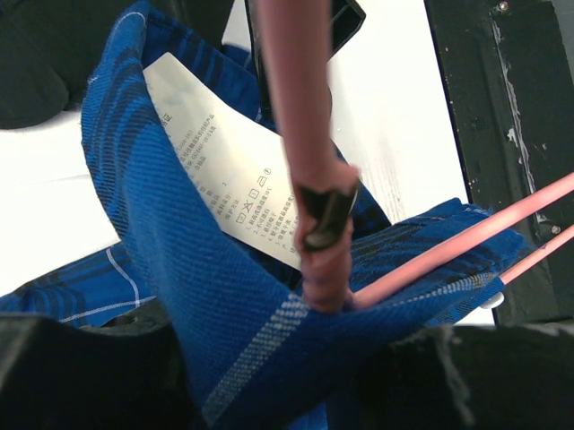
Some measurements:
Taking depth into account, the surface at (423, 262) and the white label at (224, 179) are eighty-two millimetres apart.
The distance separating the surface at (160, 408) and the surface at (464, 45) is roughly four hundred twenty-nine millimetres.
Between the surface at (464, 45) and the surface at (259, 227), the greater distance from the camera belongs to the surface at (464, 45).
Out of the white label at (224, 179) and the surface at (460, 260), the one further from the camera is the white label at (224, 179).
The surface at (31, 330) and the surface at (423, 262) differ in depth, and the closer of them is the surface at (31, 330).
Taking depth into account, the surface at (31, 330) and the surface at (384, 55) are three hundred ninety-eight millimetres apart.
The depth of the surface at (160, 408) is sixty-five millimetres.
